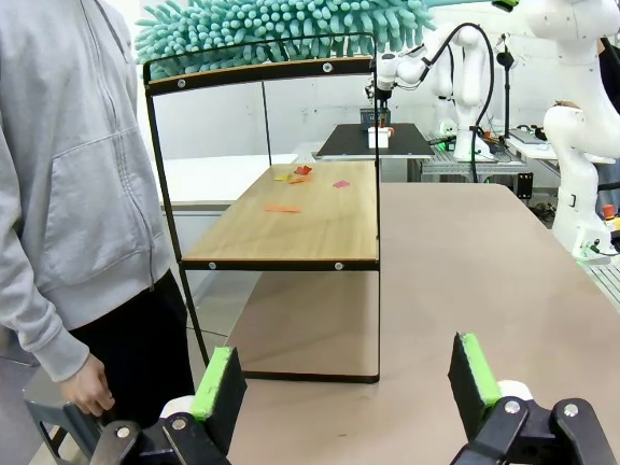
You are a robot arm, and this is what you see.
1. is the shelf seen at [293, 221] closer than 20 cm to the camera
No.
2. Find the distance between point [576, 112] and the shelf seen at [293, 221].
80.9 cm.
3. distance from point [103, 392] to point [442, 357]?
47.4 cm.
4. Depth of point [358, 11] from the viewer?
26.9 cm.
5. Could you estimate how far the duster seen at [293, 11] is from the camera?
27.5 cm.
